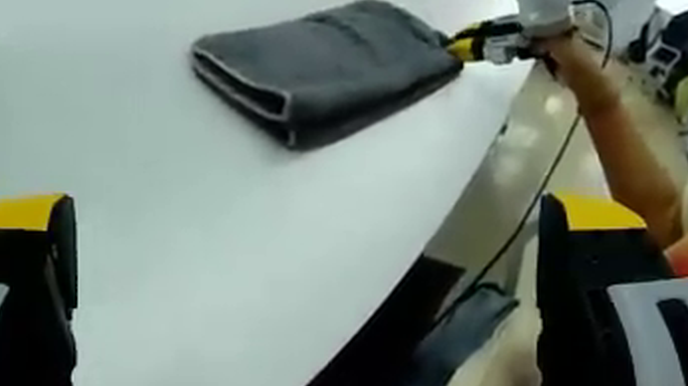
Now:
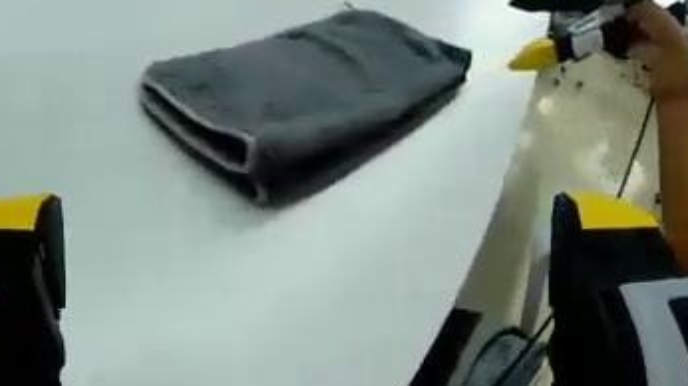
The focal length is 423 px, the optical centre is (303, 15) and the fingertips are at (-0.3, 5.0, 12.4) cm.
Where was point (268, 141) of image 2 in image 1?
[300, 98]
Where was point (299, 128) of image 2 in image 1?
[324, 90]
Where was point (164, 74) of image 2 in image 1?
[210, 45]
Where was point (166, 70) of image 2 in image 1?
[212, 42]
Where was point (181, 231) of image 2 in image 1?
[225, 169]
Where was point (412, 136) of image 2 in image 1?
[414, 106]
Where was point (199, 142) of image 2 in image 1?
[243, 97]
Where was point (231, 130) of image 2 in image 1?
[271, 87]
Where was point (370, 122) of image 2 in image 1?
[381, 91]
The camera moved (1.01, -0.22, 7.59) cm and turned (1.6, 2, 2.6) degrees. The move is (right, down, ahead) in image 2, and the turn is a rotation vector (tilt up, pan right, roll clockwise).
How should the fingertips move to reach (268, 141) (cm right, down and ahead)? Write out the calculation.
Same point in image 1: (300, 98)
Lens distortion: too large to triangulate
Depth by eye ≈ 24.4 cm
Right of the camera ≈ -2.1 cm
Down from the camera ≈ 7.5 cm
From the fingertips = (right, down, depth) - fingertips = (-2.1, 7.5, 24.4) - (-0.3, 5.0, 12.4) = (-1.8, 2.5, 12.0) cm
Between the fingers? no
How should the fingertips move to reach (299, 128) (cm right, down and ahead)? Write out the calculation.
Same point in image 1: (324, 90)
Lens distortion: small
With the camera's turn undone = (324, 90) rotated by (-1.6, -2, -2.6) degrees = (313, 101)
Parallax in y = 101 - 128 = -27 px
Pixels from centre = 101 - 15 = 86 px
Depth = (focal length × move down - pixels from centre × move ahead) / parallax = (423 × (-0.22) - 86 × 7.59) / (-27) = (-93.06 - 652.74) / (-27) = -745.8 / (-27) = 27.6 cm
Right of the camera = (x - centre x) × depth / focal length = (299 - 303) × 27.6 / 423 = -0.3 cm
Down from the camera = (y - centre y) × depth / focal length = (128 - 15) × 27.6 / 423 = 7.4 cm
From the fingertips = (right, down, depth) - fingertips = (-0.3, 7.4, 27.6) - (-0.3, 5.0, 12.4) = (0.0, 2.4, 15.2) cm
Between the fingers? no
